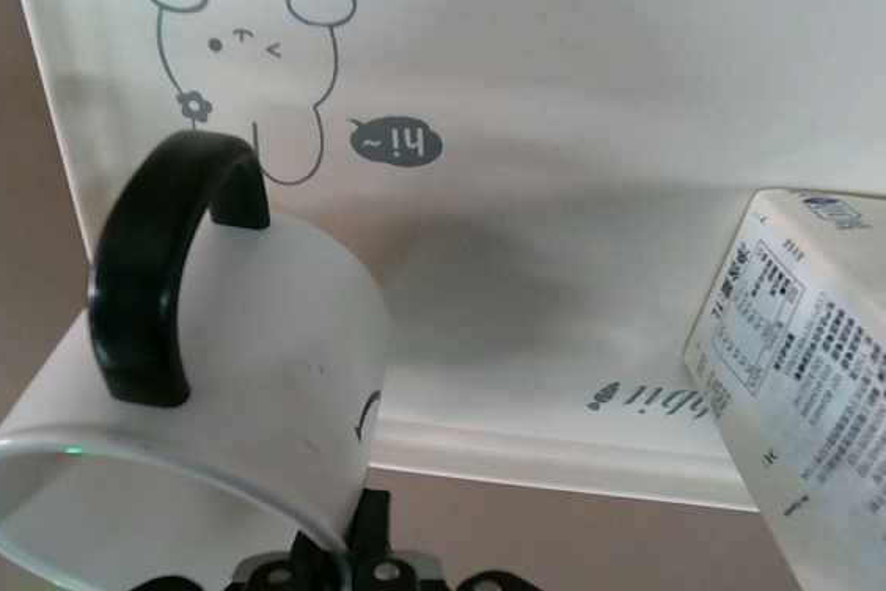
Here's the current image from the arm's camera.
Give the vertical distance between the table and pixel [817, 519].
Its height is 8.0 centimeters.
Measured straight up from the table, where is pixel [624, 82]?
It's 0.0 centimeters up.
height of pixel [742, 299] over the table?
It's 2.0 centimeters up.
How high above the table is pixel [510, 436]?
It's 0.0 centimeters up.
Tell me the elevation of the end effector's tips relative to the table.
The drop is 8.6 centimeters.
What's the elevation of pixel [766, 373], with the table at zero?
It's 4.2 centimeters up.
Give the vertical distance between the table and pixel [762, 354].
It's 3.8 centimeters up.
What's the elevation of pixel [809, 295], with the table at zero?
It's 4.3 centimeters up.
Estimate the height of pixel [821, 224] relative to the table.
It's 2.4 centimeters up.
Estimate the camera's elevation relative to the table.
It's 18.2 centimeters up.
